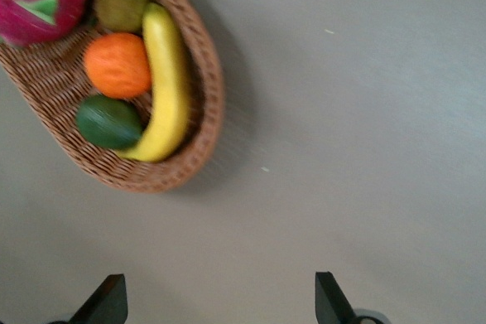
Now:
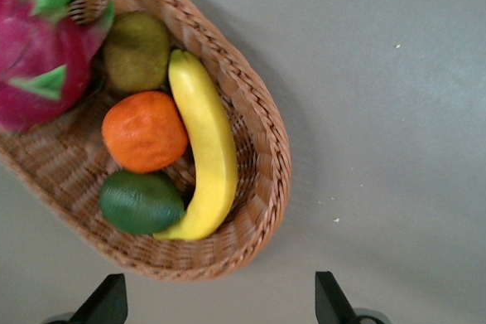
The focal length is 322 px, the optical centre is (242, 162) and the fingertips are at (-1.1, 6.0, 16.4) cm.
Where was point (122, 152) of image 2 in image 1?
[97, 76]
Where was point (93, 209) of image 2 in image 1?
[71, 123]
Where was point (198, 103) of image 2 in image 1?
[161, 48]
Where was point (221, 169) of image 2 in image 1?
[173, 105]
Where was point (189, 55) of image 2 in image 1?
[161, 9]
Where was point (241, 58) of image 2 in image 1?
[197, 17]
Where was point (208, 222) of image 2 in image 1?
[158, 148]
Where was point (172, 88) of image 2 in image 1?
[143, 32]
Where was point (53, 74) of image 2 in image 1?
[47, 1]
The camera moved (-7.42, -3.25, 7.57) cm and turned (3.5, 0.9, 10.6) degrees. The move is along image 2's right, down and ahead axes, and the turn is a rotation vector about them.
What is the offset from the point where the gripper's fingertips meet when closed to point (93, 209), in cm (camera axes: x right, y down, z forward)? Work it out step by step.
In image 1: (71, 123)
Lens distortion: small
With the camera's turn undone = (71, 123) rotated by (-3.5, -0.9, -10.6) degrees = (62, 175)
Parallax in y = 175 - 209 = -34 px
Pixels from centre = 175 - 162 = 13 px
Depth = (focal length × move down - pixels from centre × move ahead) / parallax = (322 × (-3.25) - 13 × 7.57) / (-34) = (-1046.5 - 98.41) / (-34) = -1144.91 / (-34) = 33.7 cm
Right of the camera ≈ -15.8 cm
Down from the camera ≈ 5.0 cm
Offset = (right, down, depth) - fingertips = (-15.8, 5.0, 33.7) - (-1.1, 6.0, 16.4) = (-14.7, -1.0, 17.3) cm
Between the fingers? no
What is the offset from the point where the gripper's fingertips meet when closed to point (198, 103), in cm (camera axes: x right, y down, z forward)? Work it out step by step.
In image 1: (161, 48)
Lens distortion: small
With the camera's turn undone = (161, 48) rotated by (-3.5, -0.9, -10.6) degrees = (140, 86)
Parallax in x = 140 - 198 = -58 px
Pixels from centre = 140 - 242 = -102 px
Depth = (focal length × move right - pixels from centre × move ahead) / parallax = (322 × (-7.42) - (-102) × 7.57) / (-58) = (-2389.24 - (-772.14)) / (-58) = -1617.1 / (-58) = 27.9 cm
Right of the camera = (x - centre x) × depth / focal length = (198 - 242) × 27.9 / 322 = -3.8 cm
Down from the camera = (y - centre y) × depth / focal length = (103 - 162) × 27.9 / 322 = -5.1 cm
Offset = (right, down, depth) - fingertips = (-3.8, -5.1, 27.9) - (-1.1, 6.0, 16.4) = (-2.7, -11.1, 11.5) cm
Between the fingers? no
